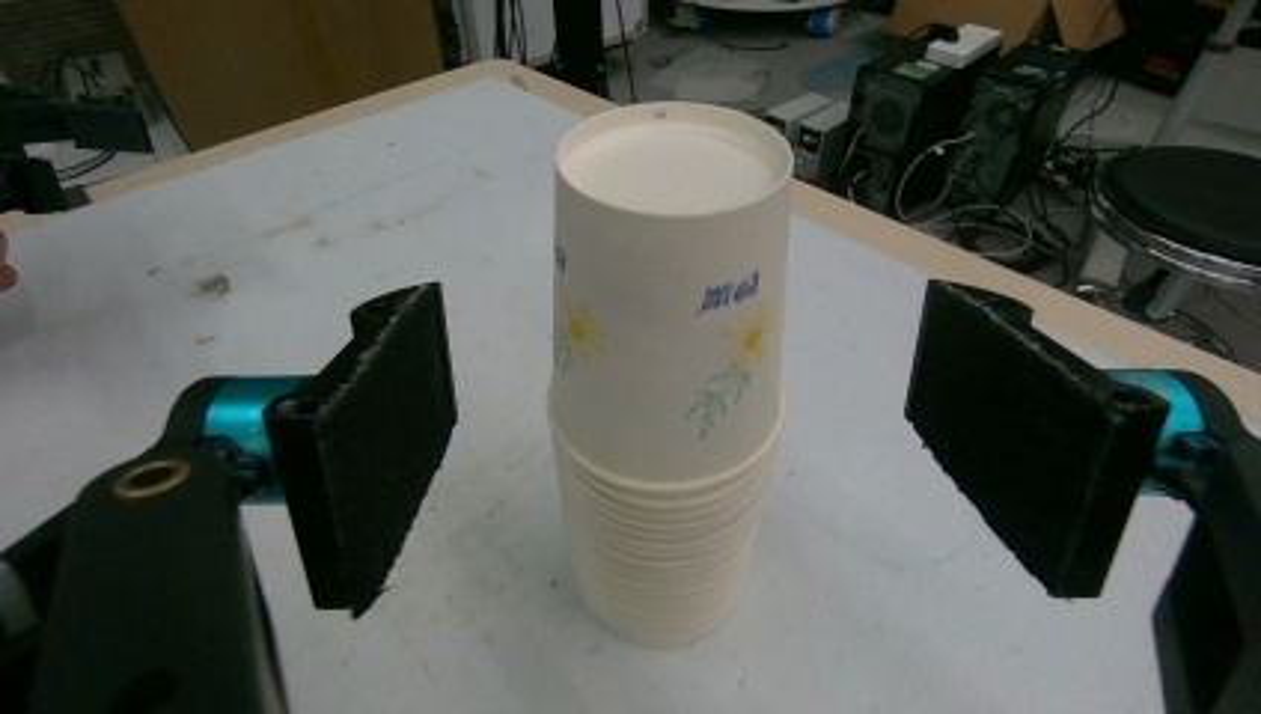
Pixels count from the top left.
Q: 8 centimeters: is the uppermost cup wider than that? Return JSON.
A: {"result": false}
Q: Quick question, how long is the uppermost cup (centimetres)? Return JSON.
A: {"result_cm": 9.6}
